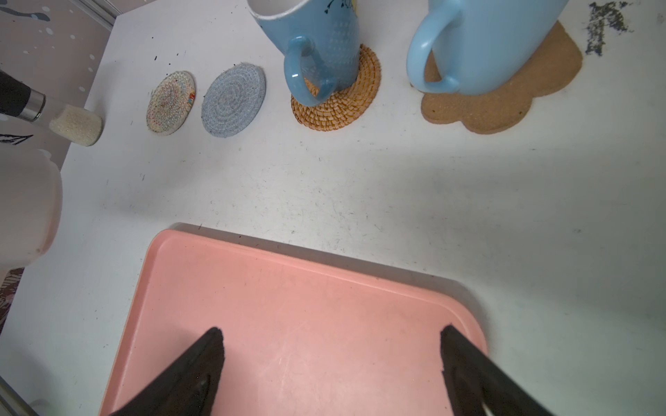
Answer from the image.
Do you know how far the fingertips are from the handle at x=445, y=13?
~168 millimeters

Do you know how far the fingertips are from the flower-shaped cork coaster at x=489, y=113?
~210 millimeters

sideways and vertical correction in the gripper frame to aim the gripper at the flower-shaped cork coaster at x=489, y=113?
right 133 millimeters, up 65 millimeters

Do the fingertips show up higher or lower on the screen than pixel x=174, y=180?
lower

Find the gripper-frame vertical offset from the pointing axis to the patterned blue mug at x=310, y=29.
up 120 millimeters

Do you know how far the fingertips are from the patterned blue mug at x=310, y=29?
~194 millimeters

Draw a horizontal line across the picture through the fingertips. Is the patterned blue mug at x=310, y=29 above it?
yes

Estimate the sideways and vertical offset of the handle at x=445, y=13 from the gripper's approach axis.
right 63 millimeters, up 119 millimeters

